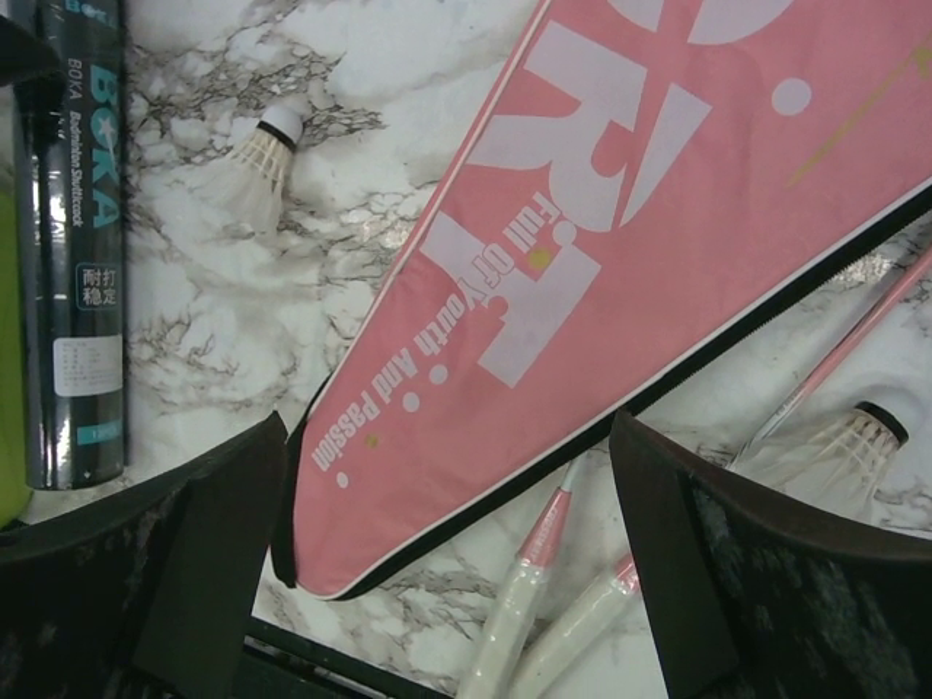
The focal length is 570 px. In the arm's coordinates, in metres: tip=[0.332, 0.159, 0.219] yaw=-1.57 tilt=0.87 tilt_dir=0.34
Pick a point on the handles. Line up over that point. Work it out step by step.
Handles: at (524, 613)
Where the gripper would land: (572, 370)
Gap right in the image ≈ -0.027 m
Gap up in the image ≈ -0.142 m
Image right, in the arm's axes = (cos(yaw), sin(yaw)) = (cos(-1.57), sin(-1.57)) = (0.001, -1.000)
Image up, in the arm's axes = (-sin(yaw), cos(yaw)) = (1.000, 0.001)
Move = gap right × image right + gap up × image up = -0.027 × (0.001, -1.000) + (-0.142) × (1.000, 0.001) = (-0.142, 0.027) m
Goal = tip + move = (0.332, 0.159) + (-0.142, 0.027) = (0.190, 0.186) m
Length of the move = √((-0.142)² + 0.027²) = 0.145 m
Already lined up (within 0.02 m)? 0.145 ≥ 0.02, so no
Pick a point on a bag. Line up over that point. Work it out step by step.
Bag: at (612, 248)
Where the gripper would land: (572, 370)
Gap right in the image ≈ 0.021 m
Gap up in the image ≈ 0.063 m
Image right, in the arm's axes = (cos(yaw), sin(yaw)) = (cos(-1.57), sin(-1.57)) = (0.001, -1.000)
Image up, in the arm's axes = (-sin(yaw), cos(yaw)) = (1.000, 0.001)
Move = gap right × image right + gap up × image up = 0.021 × (0.001, -1.000) + 0.063 × (1.000, 0.001) = (0.063, -0.021) m
Goal = tip + move = (0.332, 0.159) + (0.063, -0.021) = (0.395, 0.138) m
Length of the move = √(0.063² + (-0.021)²) = 0.066 m
Already lined up (within 0.02 m)? 0.066 ≥ 0.02, so no
